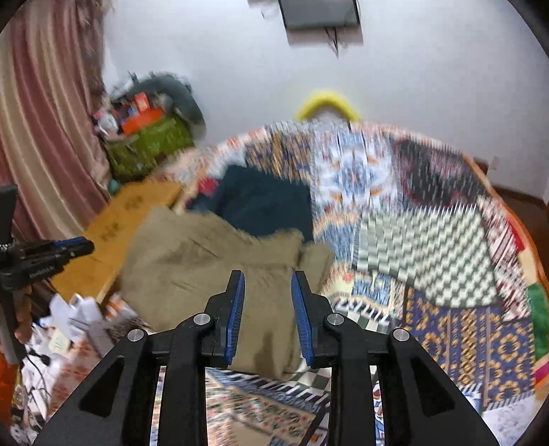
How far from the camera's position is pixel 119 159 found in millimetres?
1308

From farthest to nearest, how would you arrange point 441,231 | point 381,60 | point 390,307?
point 381,60 → point 441,231 → point 390,307

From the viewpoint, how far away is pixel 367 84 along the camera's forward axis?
3.244ft

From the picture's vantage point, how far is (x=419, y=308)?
222 mm

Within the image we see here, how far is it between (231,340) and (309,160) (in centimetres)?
50.2

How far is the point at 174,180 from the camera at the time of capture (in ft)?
2.428

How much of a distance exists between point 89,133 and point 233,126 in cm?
116.5

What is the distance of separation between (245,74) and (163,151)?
72.6 centimetres

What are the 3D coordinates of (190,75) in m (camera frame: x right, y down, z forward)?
(-0.574, -1.037, 1.204)

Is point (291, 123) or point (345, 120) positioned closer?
point (291, 123)

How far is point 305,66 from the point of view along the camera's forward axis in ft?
3.343

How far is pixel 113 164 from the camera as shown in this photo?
4.430ft

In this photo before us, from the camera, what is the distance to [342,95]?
1.084 meters

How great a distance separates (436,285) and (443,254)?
0.064m

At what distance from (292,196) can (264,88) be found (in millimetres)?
1104

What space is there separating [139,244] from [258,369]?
11.13 inches

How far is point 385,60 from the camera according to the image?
2.770ft

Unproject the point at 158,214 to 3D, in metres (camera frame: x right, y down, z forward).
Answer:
(-0.214, -0.017, 0.366)

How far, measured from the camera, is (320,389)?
0.515 feet

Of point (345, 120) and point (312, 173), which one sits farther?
point (345, 120)

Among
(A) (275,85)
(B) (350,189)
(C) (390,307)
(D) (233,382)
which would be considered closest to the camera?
(D) (233,382)

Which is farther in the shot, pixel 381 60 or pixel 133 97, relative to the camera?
pixel 133 97

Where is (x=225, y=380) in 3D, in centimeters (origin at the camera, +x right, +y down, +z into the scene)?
(-4.5, 15.0, 16.6)
